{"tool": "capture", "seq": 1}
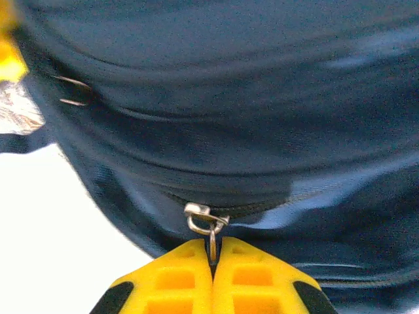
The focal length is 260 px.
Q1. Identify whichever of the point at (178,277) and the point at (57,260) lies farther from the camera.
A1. Seen from the camera, of the point at (178,277) and the point at (57,260) the further one is the point at (57,260).

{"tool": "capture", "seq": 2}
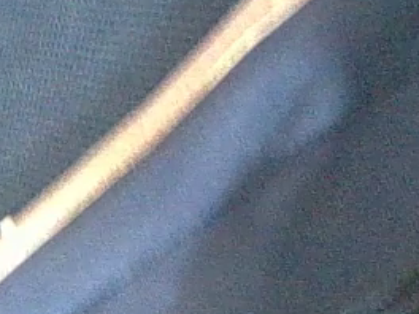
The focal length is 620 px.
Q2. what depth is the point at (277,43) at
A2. The point at (277,43) lies at roughly 11.6 centimetres from the camera.

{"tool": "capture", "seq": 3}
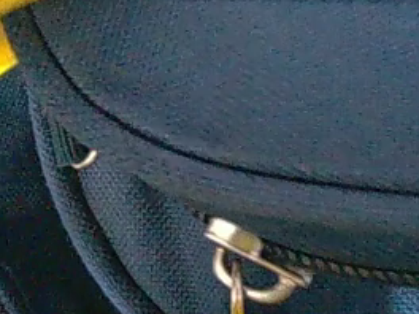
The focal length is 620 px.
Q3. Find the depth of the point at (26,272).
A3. The range from the camera to the point at (26,272) is 12.2 centimetres.

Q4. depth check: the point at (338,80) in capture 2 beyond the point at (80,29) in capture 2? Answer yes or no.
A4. no

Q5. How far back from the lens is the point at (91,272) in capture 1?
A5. The point at (91,272) in capture 1 is at a depth of 19.7 centimetres.

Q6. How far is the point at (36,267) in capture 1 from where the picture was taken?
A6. The estimated depth of the point at (36,267) in capture 1 from the camera is 20.2 centimetres.

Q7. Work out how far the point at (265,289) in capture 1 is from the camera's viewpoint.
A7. The distance between the lens and the point at (265,289) in capture 1 is 6.1 centimetres.

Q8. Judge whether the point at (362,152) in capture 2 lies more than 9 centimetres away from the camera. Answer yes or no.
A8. yes

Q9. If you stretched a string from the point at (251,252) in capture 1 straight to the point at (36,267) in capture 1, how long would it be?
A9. The segment joining the point at (251,252) in capture 1 and the point at (36,267) in capture 1 has a length of 20.4 centimetres.

